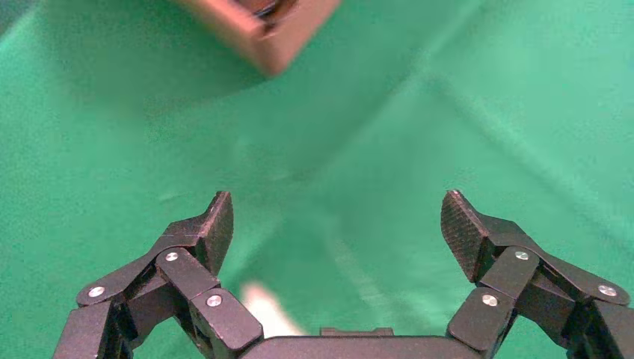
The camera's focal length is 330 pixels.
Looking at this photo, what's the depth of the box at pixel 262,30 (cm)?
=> 17.8 cm
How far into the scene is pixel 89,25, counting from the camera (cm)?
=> 24.3 cm
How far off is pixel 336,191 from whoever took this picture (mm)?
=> 218 mm
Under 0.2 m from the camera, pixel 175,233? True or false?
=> true
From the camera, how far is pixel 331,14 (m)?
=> 0.228 m
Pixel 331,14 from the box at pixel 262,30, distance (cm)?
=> 7.3 cm
